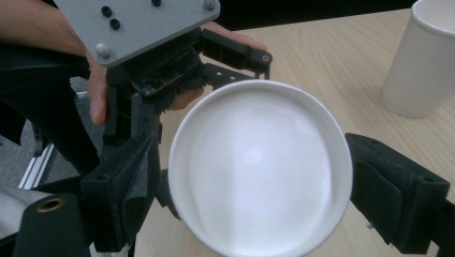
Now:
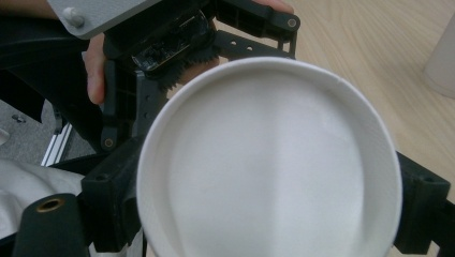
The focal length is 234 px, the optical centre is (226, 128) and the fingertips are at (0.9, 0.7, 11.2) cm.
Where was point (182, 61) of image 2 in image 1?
[175, 88]
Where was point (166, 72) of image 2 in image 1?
[162, 97]
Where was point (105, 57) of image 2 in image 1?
[107, 84]
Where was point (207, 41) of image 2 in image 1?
[197, 71]
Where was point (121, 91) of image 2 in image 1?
[120, 114]
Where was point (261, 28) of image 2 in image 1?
[241, 62]
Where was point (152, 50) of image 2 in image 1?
[151, 78]
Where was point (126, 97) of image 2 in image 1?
[123, 120]
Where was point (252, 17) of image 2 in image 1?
[234, 53]
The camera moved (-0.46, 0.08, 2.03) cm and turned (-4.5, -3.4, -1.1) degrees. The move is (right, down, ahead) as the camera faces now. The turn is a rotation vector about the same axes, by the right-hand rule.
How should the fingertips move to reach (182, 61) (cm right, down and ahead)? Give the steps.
Same point in image 1: (175, 88)
Lens distortion: small
Without the rotation = (175, 88) rotated by (4.5, 3.4, 1.1) degrees = (190, 68)
Parallax in x = 190 − 182 = 8 px, too small to triangulate
Depth ≈ 13.8 cm
Right of the camera = (x − centre x) × depth / focal length = (182 − 226) × 13.8 / 234 = -2.6 cm
Down from the camera = (y − centre y) × depth / focal length = (61 − 128) × 13.8 / 234 = -4.0 cm
Offset = (right, down, depth) − fingertips = (-2.6, -4.0, 13.8) − (0.9, 0.7, 11.2) = (-3.5, -4.7, 2.6) cm
Between the fingers? no
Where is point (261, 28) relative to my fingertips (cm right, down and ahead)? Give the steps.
Same point in image 1: (241, 62)
Lens distortion: small
Without the rotation = (241, 62) rotated by (4.5, 3.4, 1.1) degrees = (257, 42)
Parallax in y = 42 − 28 = 14 px
Pixels from centre = 42 − 128 = -86 px
Depth = (focal length × move down − pixels from centre × move ahead) / parallax = (234 × 0.08 − (-86) × 2.03) / 14 = (18.72 − (-174.58)) / 14 = 193.3 / 14 = 13.8 cm
Right of the camera = (x − centre x) × depth / focal length = (261 − 226) × 13.8 / 234 = 2.1 cm
Down from the camera = (y − centre y) × depth / focal length = (28 − 128) × 13.8 / 234 = -5.9 cm
Offset = (right, down, depth) − fingertips = (2.1, -5.9, 13.8) − (0.9, 0.7, 11.2) = (1.2, -6.6, 2.6) cm
Between the fingers? no
